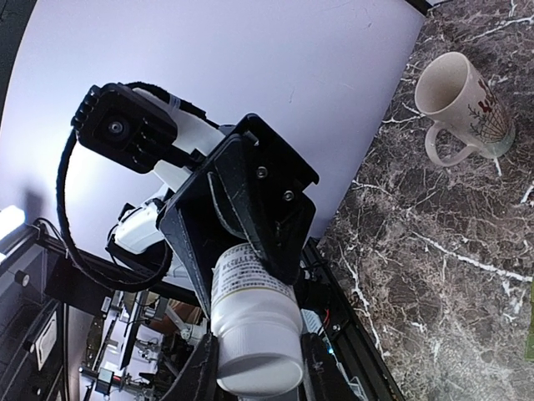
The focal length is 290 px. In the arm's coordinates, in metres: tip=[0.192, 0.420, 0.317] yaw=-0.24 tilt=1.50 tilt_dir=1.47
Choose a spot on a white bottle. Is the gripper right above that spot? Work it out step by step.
White bottle: at (256, 319)
Spot straight below the gripper: (529, 359)
Offset right in the picture ~ 0.014 m, after correcting for the viewing angle (in raw pixels, the point is left of the landing spot)
Offset up in the picture ~ 0.002 m
Picture right, in the arm's axes = (cos(yaw), sin(yaw)) = (cos(-0.24), sin(-0.24)) = (0.971, -0.238)
Picture up, in the arm's axes = (-sin(yaw), cos(yaw)) = (0.238, 0.971)
Move = offset right * picture right + offset up * picture up = 0.014 * (0.971, -0.238) + 0.002 * (0.238, 0.971) = (0.014, -0.001) m
New position = tip + move = (0.192, 0.420) + (0.014, -0.001) = (0.206, 0.419) m
Length of the move = sqrt(0.014**2 + (-0.001)**2) = 0.014 m
Lined up (within 0.02 m)? 0.014 < 0.02, so yes
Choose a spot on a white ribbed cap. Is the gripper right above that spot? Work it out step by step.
White ribbed cap: at (260, 354)
Spot straight below the gripper: (529, 359)
Offset right in the picture ~ 0.015 m, after correcting for the viewing angle (in raw pixels, the point is left of the landing spot)
Offset up in the picture ~ -0.011 m
Picture right, in the arm's axes = (cos(yaw), sin(yaw)) = (cos(-0.24), sin(-0.24)) = (0.971, -0.238)
Picture up, in the arm's axes = (-sin(yaw), cos(yaw)) = (0.238, 0.971)
Move = offset right * picture right + offset up * picture up = 0.015 * (0.971, -0.238) + (-0.011) * (0.238, 0.971) = (0.012, -0.014) m
New position = tip + move = (0.192, 0.420) + (0.012, -0.014) = (0.204, 0.406) m
Length of the move = sqrt(0.012**2 + (-0.014)**2) = 0.018 m
Lined up (within 0.02 m)? 0.018 < 0.02, so yes
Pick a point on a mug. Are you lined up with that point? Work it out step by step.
Mug: at (473, 112)
Spot straight below the gripper: (529, 359)
Offset right in the picture ~ 0.140 m, after correcting for the viewing angle (in raw pixels, the point is left of the landing spot)
Offset up in the picture ~ 0.216 m
Picture right, in the arm's axes = (cos(yaw), sin(yaw)) = (cos(-0.24), sin(-0.24)) = (0.971, -0.238)
Picture up, in the arm's axes = (-sin(yaw), cos(yaw)) = (0.238, 0.971)
Move = offset right * picture right + offset up * picture up = 0.140 * (0.971, -0.238) + 0.216 * (0.238, 0.971) = (0.187, 0.176) m
New position = tip + move = (0.192, 0.420) + (0.187, 0.176) = (0.379, 0.596) m
Length of the move = sqrt(0.187**2 + 0.176**2) = 0.257 m
Lined up (within 0.02 m)? 0.257 >= 0.02, so no
